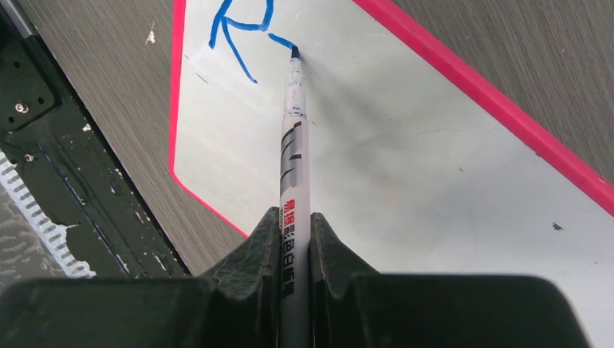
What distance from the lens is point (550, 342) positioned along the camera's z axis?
0.102 ft

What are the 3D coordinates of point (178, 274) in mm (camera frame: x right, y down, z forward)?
(-146, 114, 387)

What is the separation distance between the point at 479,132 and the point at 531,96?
0.264m

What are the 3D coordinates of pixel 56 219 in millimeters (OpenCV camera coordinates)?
(-280, 51, 377)

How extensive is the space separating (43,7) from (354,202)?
1.202 ft

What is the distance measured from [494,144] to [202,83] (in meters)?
0.150

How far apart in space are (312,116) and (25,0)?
0.359 metres

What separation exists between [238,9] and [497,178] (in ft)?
0.406

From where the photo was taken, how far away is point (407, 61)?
4.66 inches

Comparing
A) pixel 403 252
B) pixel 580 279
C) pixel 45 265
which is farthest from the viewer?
pixel 45 265

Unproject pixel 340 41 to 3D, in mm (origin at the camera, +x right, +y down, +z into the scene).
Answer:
(12, -49, 127)

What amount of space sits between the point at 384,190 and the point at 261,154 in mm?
82

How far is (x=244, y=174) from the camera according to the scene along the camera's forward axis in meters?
0.251

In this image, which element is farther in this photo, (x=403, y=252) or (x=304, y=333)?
(x=403, y=252)

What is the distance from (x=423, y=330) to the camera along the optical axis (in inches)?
1.25

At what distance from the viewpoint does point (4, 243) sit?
1.265 feet

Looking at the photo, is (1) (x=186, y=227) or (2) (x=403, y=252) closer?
(2) (x=403, y=252)

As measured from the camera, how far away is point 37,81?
34.1 cm

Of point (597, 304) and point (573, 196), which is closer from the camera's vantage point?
point (573, 196)

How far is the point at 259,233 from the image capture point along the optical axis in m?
0.113

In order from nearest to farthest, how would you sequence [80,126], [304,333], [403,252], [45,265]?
[304,333] → [403,252] → [80,126] → [45,265]

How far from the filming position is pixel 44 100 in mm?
345

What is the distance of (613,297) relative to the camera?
0.146 meters
